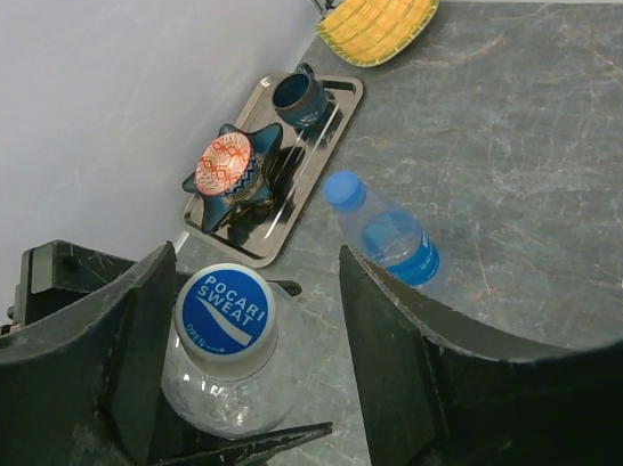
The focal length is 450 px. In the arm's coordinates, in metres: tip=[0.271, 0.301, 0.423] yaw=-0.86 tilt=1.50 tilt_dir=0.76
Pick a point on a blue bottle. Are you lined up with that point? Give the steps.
Blue bottle: at (378, 227)
Going straight down, the gripper lands at: (502, 416)
Gap right in the image ≈ -0.032 m
Gap up in the image ≈ 0.139 m
Image right, in the arm's axes = (cos(yaw), sin(yaw)) = (cos(-0.86), sin(-0.86)) = (0.652, -0.758)
Image up, in the arm's axes = (-sin(yaw), cos(yaw)) = (0.758, 0.652)
Move = gap right × image right + gap up × image up = -0.032 × (0.652, -0.758) + 0.139 × (0.758, 0.652) = (0.084, 0.115) m
Goal = tip + move = (0.271, 0.301) + (0.084, 0.115) = (0.355, 0.416) m
Distance to move = √(0.084² + 0.115²) = 0.142 m
Lined up (within 0.02 m)? 0.142 ≥ 0.02, so no
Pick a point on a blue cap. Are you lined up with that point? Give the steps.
Blue cap: at (346, 191)
Going straight down, the gripper lands at: (502, 416)
Gap right in the image ≈ -0.036 m
Gap up in the image ≈ 0.147 m
Image right, in the arm's axes = (cos(yaw), sin(yaw)) = (cos(-0.86), sin(-0.86)) = (0.652, -0.758)
Image up, in the arm's axes = (-sin(yaw), cos(yaw)) = (0.758, 0.652)
Move = gap right × image right + gap up × image up = -0.036 × (0.652, -0.758) + 0.147 × (0.758, 0.652) = (0.088, 0.123) m
Goal = tip + move = (0.271, 0.301) + (0.088, 0.123) = (0.359, 0.424) m
Distance to move = √(0.088² + 0.123²) = 0.151 m
Lined up (within 0.02 m)? 0.151 ≥ 0.02, so no
